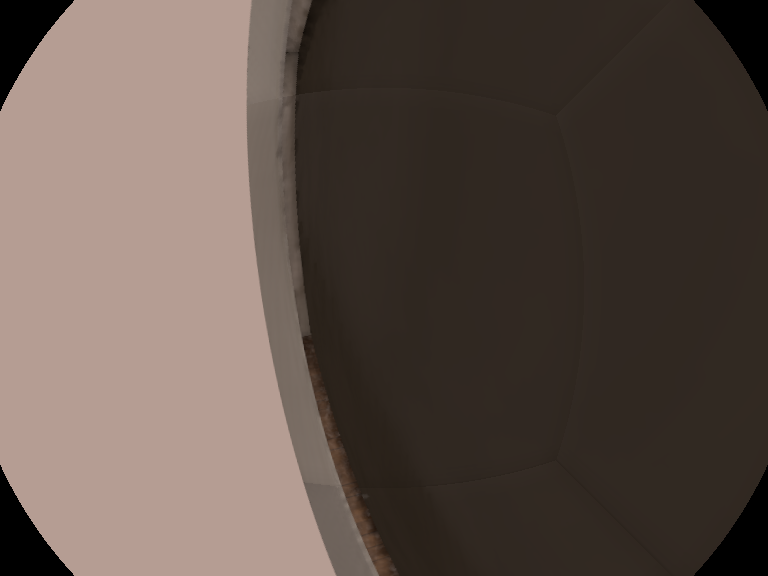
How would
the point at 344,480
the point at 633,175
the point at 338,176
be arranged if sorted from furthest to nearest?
the point at 344,480, the point at 338,176, the point at 633,175

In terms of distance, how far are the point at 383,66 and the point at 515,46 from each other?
0.573 feet

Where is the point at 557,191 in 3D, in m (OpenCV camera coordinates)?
(0.069, -0.038, 0.080)

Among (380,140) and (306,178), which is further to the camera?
(306,178)

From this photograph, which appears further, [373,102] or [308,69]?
[308,69]

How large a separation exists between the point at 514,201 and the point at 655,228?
0.07 metres

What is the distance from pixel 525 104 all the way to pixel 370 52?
0.25m

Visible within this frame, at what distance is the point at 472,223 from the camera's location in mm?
134

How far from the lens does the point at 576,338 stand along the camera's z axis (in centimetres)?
8.2

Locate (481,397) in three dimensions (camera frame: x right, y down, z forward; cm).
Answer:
(6.3, 7.0, 14.5)

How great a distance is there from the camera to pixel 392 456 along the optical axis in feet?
1.21

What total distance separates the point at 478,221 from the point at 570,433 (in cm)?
11.9

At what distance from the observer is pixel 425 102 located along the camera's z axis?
0.482 feet

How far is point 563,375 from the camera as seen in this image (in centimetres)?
8.8

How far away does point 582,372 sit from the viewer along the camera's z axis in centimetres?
7.8

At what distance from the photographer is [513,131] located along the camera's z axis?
91 millimetres

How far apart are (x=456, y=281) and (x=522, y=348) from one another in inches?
2.43

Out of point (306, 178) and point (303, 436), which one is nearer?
point (303, 436)

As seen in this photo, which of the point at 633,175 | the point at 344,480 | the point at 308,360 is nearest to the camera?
the point at 633,175

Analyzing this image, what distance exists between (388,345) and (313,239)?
0.72m

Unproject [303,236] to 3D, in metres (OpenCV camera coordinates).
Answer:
(-0.482, -0.308, 1.454)

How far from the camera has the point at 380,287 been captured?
29.5 cm

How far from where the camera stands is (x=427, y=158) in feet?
0.53
